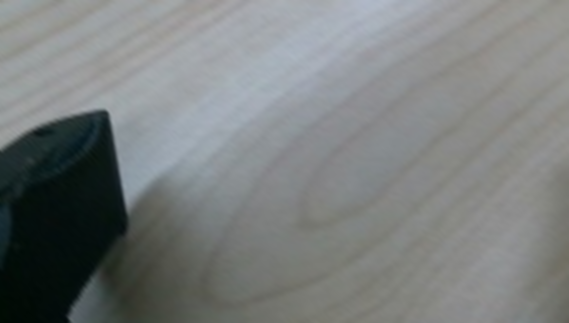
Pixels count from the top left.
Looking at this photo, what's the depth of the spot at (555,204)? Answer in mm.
Approx. 95 mm

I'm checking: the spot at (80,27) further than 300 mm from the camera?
No

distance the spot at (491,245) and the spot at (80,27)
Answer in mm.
Approx. 99 mm

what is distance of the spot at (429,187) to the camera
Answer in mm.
Approx. 99 mm

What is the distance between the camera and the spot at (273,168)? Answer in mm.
Approx. 103 mm

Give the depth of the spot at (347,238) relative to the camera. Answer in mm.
Approx. 97 mm

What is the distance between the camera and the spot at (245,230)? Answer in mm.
Approx. 100 mm

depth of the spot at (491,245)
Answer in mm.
Approx. 94 mm

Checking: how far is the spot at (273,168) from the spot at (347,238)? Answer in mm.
Approx. 20 mm

